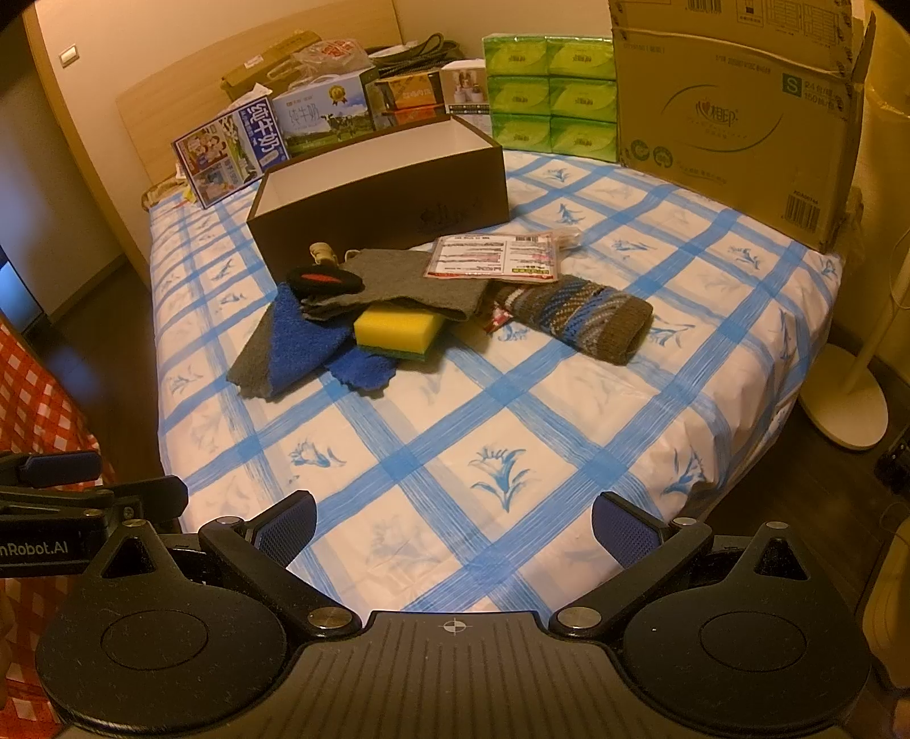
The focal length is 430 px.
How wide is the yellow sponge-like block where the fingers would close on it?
About 46 mm across.
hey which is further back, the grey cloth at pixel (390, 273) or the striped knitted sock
It would be the grey cloth.
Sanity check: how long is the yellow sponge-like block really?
Somewhere around 77 mm.
